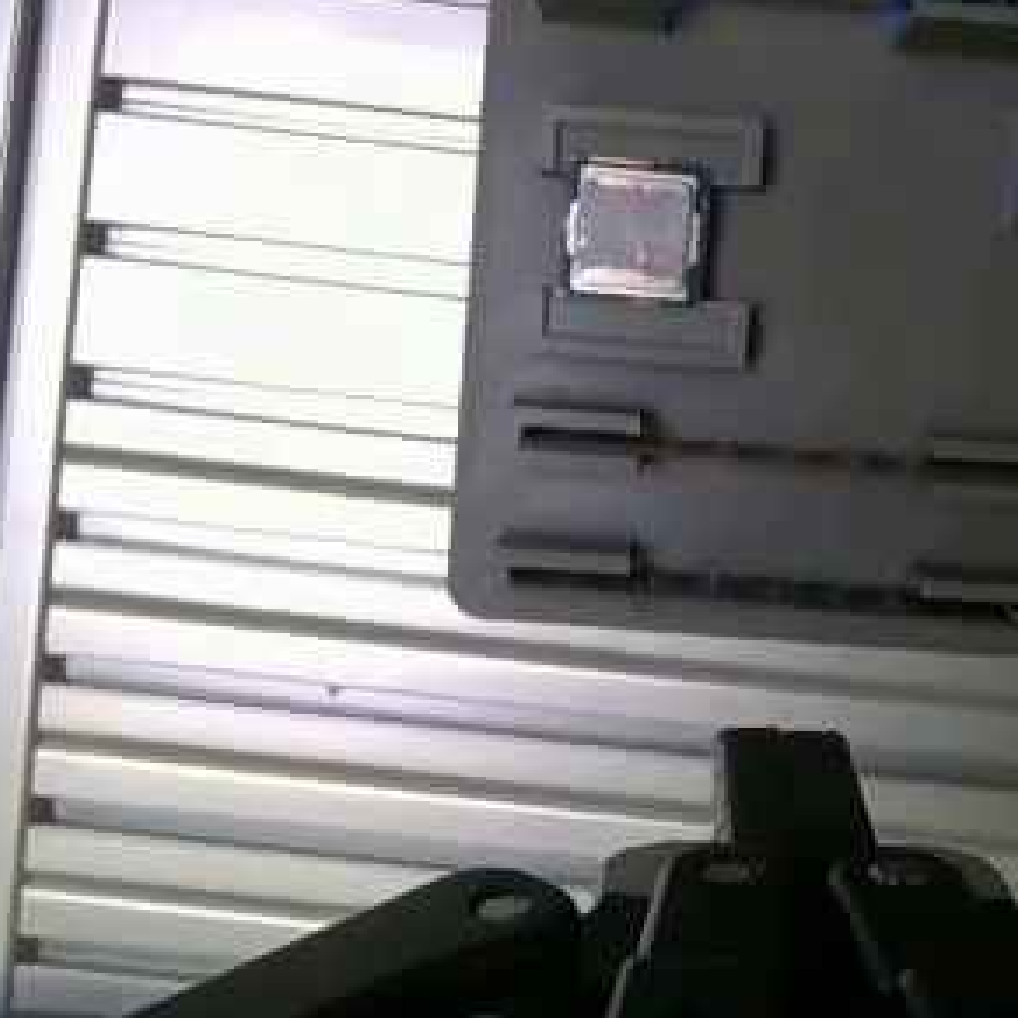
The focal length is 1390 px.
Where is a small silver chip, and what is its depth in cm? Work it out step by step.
Pixel: (631, 215)
Edge pixels: (564, 225), (700, 236)
Apparent size = √((700 - 564)² + (236 - 225)²) = 136 px
Real size ≈ 3.5 cm
Depth = focal length · real size / apparent size = 1390 · 3.5 / 136 = 35.8 cm
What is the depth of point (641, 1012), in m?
0.090
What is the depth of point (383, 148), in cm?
37.4
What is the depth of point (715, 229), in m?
0.368
